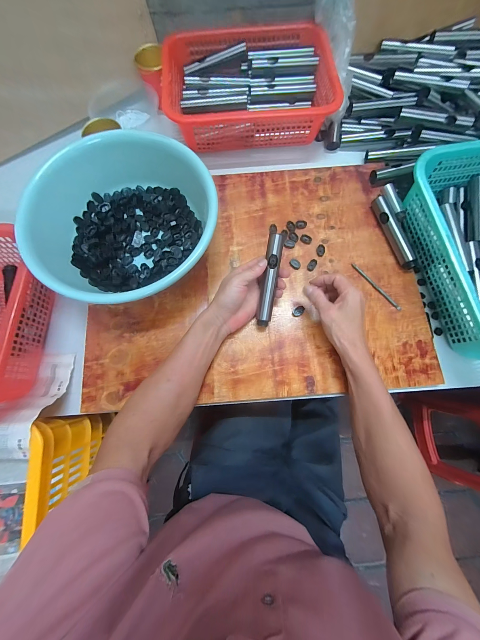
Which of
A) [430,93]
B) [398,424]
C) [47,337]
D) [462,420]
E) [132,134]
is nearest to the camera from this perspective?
[398,424]

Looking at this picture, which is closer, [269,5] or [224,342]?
[224,342]

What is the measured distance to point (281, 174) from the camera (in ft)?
1.572

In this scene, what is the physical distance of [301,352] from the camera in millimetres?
396

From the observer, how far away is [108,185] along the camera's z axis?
43.9 cm

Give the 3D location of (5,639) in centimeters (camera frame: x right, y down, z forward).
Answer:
(-15.4, 21.0, 14.9)

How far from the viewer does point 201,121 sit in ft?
1.438

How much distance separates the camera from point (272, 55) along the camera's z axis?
46.6cm

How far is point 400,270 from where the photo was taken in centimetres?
42.7

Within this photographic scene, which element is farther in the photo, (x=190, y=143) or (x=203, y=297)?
(x=190, y=143)

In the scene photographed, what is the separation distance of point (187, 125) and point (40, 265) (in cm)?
36.7

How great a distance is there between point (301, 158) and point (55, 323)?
621 mm

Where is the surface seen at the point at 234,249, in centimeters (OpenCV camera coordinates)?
(-1.1, -13.8, 44.2)

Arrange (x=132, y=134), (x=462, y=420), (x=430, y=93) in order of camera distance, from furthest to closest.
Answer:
(x=462, y=420) > (x=430, y=93) > (x=132, y=134)

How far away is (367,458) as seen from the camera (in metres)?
0.337

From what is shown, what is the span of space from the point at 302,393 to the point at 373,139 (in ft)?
1.855

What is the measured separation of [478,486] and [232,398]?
91.9 cm

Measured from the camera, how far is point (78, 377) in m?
0.403

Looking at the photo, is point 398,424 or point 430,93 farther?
point 430,93

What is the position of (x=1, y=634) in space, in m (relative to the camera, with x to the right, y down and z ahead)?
(-0.159, 0.209, 0.151)

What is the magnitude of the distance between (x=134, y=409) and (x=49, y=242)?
31.2cm

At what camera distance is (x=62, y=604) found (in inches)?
6.63

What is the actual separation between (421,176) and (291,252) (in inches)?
9.21
